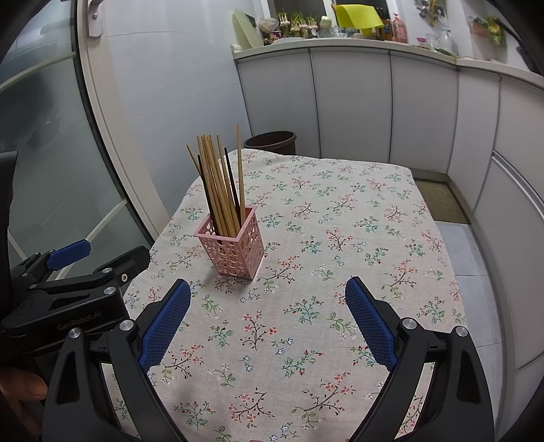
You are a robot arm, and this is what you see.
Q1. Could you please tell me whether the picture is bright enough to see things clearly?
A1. Yes, the scene is brightly and fairly evenly lit, so things are easy to see.

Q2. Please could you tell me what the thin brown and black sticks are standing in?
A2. They are standing in a pink container with small holes in its sides.

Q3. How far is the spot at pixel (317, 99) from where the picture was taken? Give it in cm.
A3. From the viewpoint of this photo, the spot at pixel (317, 99) is 91.2 centimeters away.

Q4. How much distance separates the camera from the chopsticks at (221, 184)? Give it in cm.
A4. The camera is separated from the chopsticks at (221, 184) by 32.3 centimeters.

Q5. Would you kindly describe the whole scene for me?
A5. A table with a pale floral covering stands in a room with grey panels and a frosted glass door, and a black gripper reaches in from the lower part of the view. A pink container of thin sticks and a dark round container are near the table's far side. Various items, including something bright yellow, sit on a ledge in the background.

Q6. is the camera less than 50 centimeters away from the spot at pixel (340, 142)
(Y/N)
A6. N

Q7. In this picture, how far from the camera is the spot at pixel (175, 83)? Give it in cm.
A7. The camera is separated from the spot at pixel (175, 83) by 57.2 centimeters.

